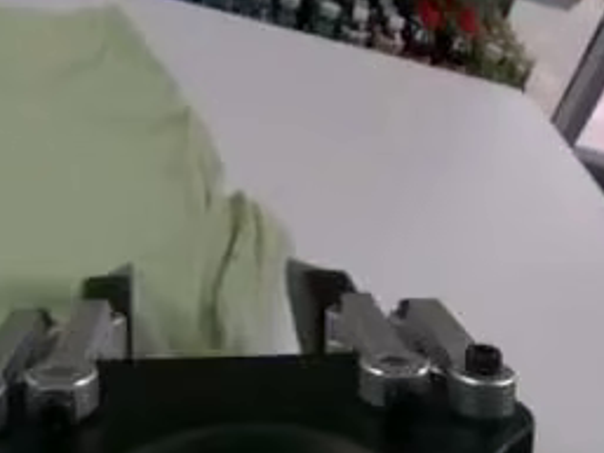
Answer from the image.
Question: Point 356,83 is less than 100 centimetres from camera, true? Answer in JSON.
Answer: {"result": true}

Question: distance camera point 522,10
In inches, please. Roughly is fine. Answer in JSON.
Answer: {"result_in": 73}

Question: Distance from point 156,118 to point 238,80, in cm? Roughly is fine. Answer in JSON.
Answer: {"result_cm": 12}

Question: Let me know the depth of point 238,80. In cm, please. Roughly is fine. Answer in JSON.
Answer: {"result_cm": 58}

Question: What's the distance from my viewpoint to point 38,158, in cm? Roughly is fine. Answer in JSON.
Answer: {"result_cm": 42}

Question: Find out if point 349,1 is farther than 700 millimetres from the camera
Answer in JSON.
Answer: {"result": true}

